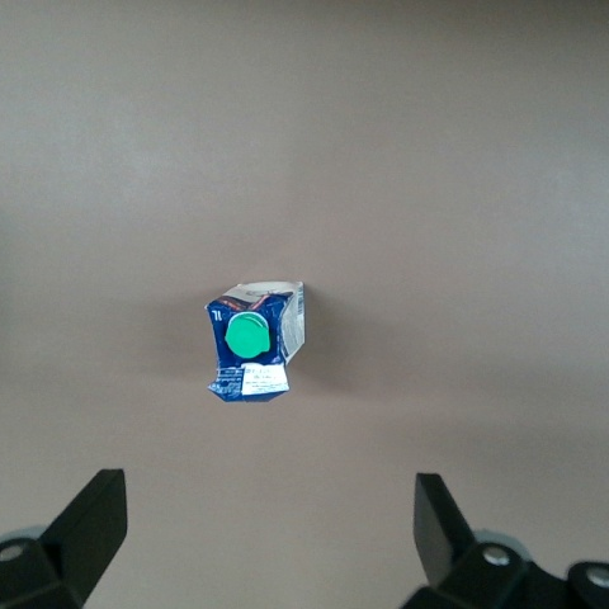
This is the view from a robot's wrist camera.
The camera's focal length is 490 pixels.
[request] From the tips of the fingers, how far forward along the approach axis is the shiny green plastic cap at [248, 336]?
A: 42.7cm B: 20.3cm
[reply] B
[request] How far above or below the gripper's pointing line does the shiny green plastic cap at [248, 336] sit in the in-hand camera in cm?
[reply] up: 1.4cm
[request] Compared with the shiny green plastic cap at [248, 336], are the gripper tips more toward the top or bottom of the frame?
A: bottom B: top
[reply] A
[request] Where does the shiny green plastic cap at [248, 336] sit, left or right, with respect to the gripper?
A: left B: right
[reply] A
